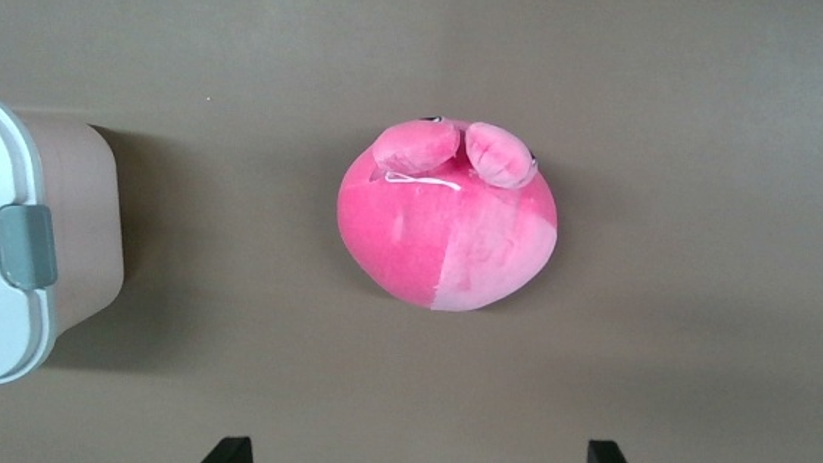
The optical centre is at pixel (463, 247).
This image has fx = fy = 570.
Q1. Locate the lid relative to the gripper fingertips. Express the answer as x, y, z in millimeters on the camera axes x right, y down, z forward.
A1. (-341, 6, 286)

Q2. Estimate where the toy is relative to the camera in 3D, returning x, y, z in millimeters with axes x right, y down, z forward.
A2. (-11, -23, 426)

